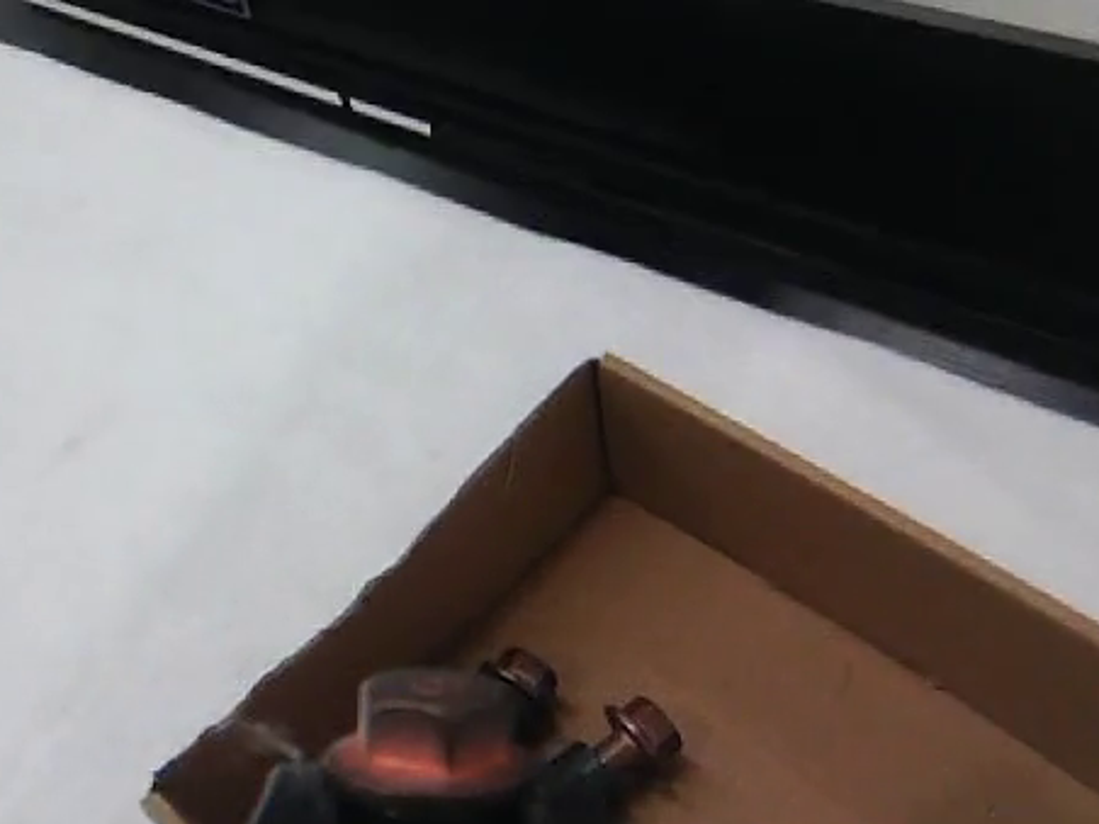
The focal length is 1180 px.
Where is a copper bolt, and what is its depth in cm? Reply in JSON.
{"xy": [645, 740], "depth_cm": 27.4}
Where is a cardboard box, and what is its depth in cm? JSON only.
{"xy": [937, 759], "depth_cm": 27.2}
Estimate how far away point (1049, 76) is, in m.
0.327
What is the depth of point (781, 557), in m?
0.294
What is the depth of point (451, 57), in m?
0.447
